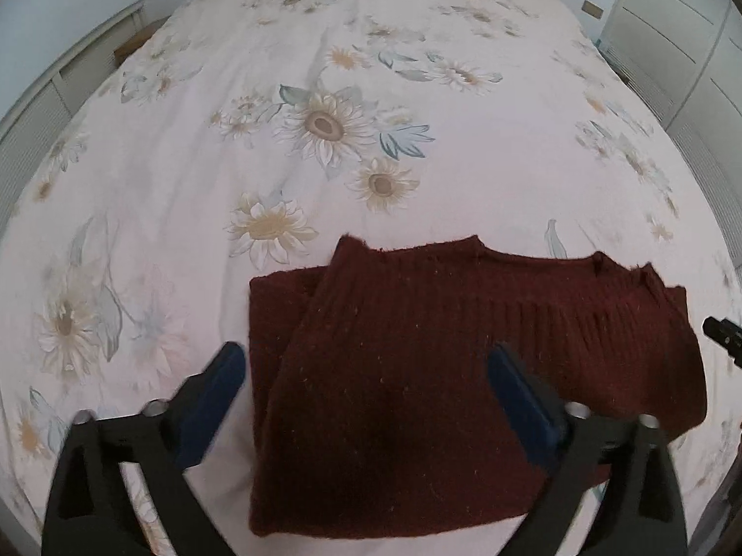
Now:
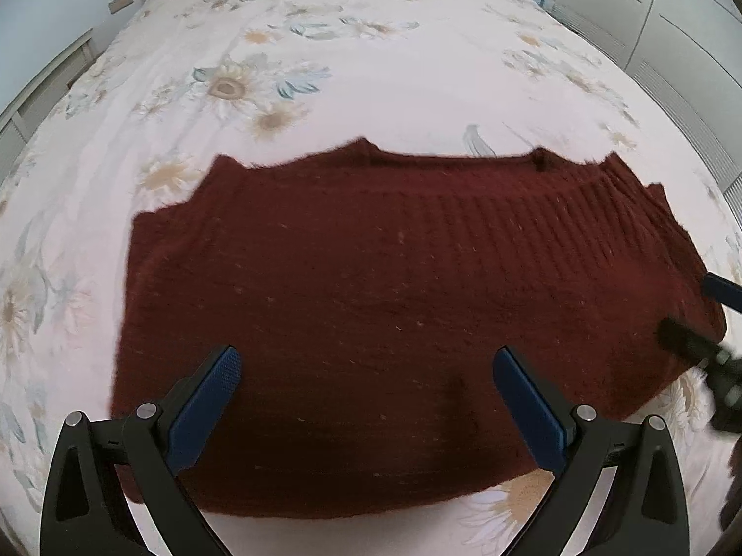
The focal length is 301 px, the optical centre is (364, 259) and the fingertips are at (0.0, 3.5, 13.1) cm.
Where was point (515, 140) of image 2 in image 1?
[582, 238]
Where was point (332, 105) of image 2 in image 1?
[438, 177]
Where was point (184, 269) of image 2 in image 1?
[329, 359]
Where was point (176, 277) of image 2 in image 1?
[323, 366]
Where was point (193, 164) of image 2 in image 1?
[304, 220]
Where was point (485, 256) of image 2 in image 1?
[555, 364]
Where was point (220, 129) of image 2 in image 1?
[327, 181]
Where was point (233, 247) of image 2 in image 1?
[367, 339]
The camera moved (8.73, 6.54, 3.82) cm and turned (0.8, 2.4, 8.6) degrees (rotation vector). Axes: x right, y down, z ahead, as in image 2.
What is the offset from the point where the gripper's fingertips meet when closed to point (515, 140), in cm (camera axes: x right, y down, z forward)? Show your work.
In image 1: (582, 238)
Lens distortion: too large to triangulate
Depth ≈ 26.9 cm
Right of the camera ≈ 15.8 cm
Down from the camera ≈ -12.4 cm
Offset = (right, down, depth) - fingertips = (15.8, -12.4, 26.9) - (0.0, 3.5, 13.1) = (15.8, -15.9, 13.8) cm
Would closing now pinch that exact spot? no
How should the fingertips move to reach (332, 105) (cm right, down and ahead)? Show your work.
In image 1: (438, 177)
Lens distortion: too large to triangulate
Depth ≈ 28.3 cm
Right of the camera ≈ -3.3 cm
Down from the camera ≈ -16.0 cm
Offset = (right, down, depth) - fingertips = (-3.3, -16.0, 28.3) - (0.0, 3.5, 13.1) = (-3.3, -19.5, 15.2) cm
Would closing now pinch that exact spot? no
